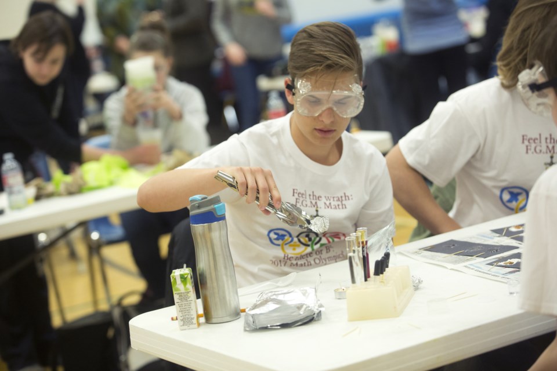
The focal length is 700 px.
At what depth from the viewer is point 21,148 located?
3969 millimetres

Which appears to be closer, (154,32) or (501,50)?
(501,50)

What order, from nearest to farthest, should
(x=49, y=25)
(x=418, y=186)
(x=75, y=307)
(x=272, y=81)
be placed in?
(x=418, y=186)
(x=49, y=25)
(x=75, y=307)
(x=272, y=81)

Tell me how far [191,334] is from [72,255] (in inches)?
194

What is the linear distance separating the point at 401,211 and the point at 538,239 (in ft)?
11.9

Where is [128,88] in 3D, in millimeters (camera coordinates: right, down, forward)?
(-816, -526, 3795)

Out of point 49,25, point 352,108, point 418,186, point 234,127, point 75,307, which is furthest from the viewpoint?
point 234,127

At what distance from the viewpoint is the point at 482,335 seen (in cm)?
140

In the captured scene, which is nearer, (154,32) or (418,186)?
(418,186)

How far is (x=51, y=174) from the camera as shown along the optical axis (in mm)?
7332

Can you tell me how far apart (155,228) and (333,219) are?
76.4 inches

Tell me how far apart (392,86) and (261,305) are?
3.80 meters

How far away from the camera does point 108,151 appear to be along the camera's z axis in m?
3.93

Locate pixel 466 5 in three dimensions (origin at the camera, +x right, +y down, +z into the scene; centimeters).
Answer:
(244, -233, 902)

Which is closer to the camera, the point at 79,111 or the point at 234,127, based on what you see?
the point at 79,111

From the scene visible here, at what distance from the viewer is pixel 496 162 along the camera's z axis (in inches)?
92.9

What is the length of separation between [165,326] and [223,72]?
672cm

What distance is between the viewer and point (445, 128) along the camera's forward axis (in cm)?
235

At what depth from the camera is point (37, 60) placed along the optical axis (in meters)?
3.66

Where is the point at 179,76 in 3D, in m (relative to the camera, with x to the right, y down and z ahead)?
(-0.99, -1.09, 6.97)

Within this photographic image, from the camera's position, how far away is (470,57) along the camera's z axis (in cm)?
700

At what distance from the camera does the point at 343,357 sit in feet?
4.25

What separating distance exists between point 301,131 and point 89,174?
69.6 inches
